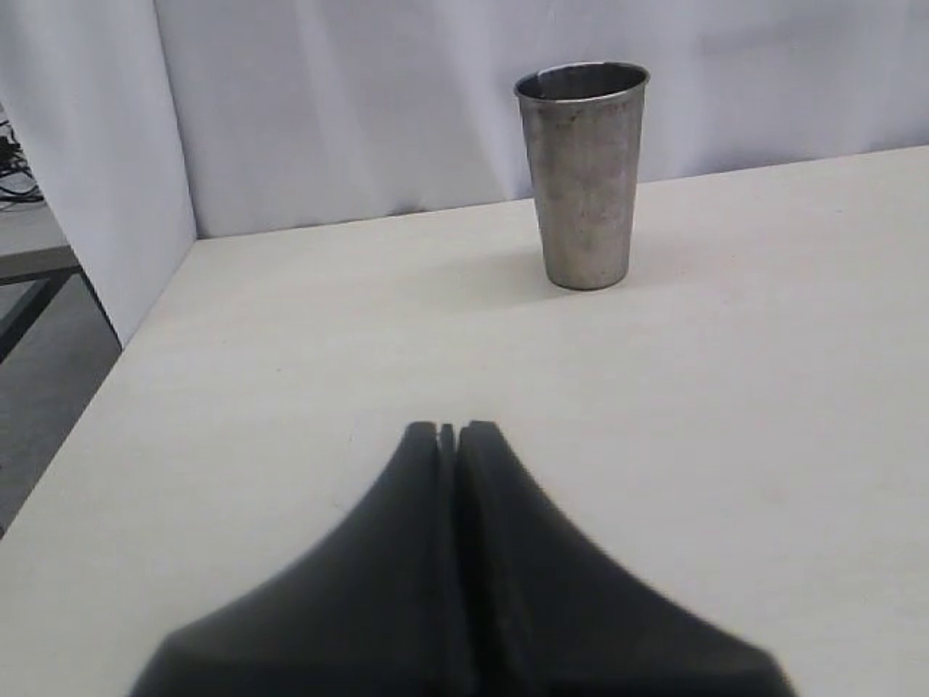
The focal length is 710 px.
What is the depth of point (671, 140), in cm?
68.0
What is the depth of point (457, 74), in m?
0.636
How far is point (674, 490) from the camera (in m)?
0.353
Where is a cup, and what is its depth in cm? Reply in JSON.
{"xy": [584, 176], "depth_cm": 47.2}
